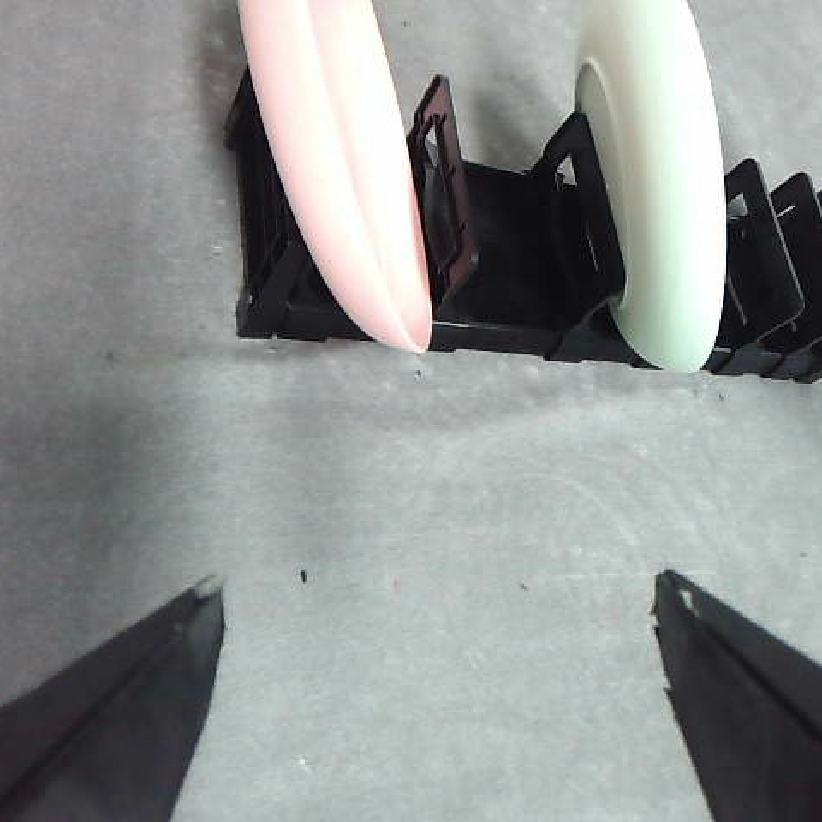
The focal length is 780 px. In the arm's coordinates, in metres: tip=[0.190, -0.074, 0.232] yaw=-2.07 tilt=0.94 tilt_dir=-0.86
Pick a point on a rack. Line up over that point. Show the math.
Rack: at (521, 244)
Going straight down, the gripper lands at: (200, 736)
Gap right in the image ≈ 0.137 m
Gap up in the image ≈ 0.263 m
Image right, in the arm's axes = (cos(yaw), sin(yaw)) = (cos(-2.07), sin(-2.07)) = (-0.479, -0.878)
Image up, in the arm's axes = (-sin(yaw), cos(yaw)) = (0.878, -0.479)
Move = gap right × image right + gap up × image up = 0.137 × (-0.479, -0.878) + 0.263 × (0.878, -0.479) = (0.165, -0.246) m
Goal = tip + move = (0.190, -0.074) + (0.165, -0.246) = (0.355, -0.320) m
Distance to move = √(0.165² + (-0.246)²) = 0.296 m
Lined up to begin with (within 0.02 m)? 0.296 ≥ 0.02, so no
